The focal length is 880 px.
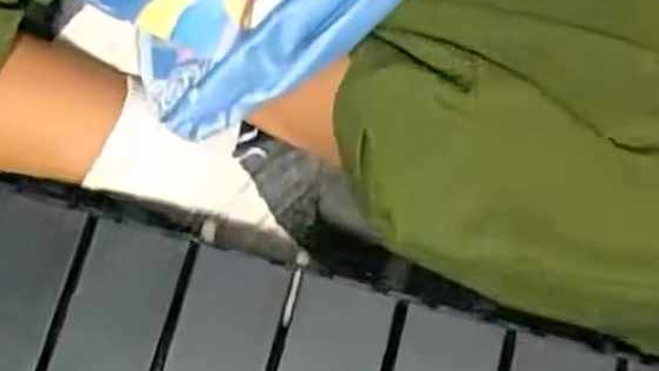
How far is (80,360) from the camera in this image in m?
0.466

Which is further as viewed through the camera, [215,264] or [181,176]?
[181,176]

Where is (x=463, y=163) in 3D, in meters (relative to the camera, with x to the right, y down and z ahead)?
(0.067, -0.012, 0.448)

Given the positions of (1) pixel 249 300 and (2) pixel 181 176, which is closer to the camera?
(1) pixel 249 300

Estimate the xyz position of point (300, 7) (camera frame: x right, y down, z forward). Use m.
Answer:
(-0.016, -0.095, 0.463)

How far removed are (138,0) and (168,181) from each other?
110 mm

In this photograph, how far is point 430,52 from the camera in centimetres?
45.7

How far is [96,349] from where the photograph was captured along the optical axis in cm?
46.9

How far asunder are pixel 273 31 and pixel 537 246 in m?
0.176

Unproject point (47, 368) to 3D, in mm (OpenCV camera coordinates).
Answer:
(-148, 95, 464)

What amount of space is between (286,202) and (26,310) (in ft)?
0.527

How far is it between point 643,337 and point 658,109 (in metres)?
0.122

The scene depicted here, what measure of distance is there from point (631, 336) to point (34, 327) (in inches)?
12.31

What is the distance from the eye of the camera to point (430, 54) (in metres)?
0.457

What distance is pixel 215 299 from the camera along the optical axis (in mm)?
475

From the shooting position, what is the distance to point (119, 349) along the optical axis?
0.470 m

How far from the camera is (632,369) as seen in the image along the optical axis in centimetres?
47.8

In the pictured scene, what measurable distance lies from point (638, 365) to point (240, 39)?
275 mm

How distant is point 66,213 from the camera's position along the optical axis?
482 millimetres

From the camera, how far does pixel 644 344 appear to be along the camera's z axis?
0.473 m
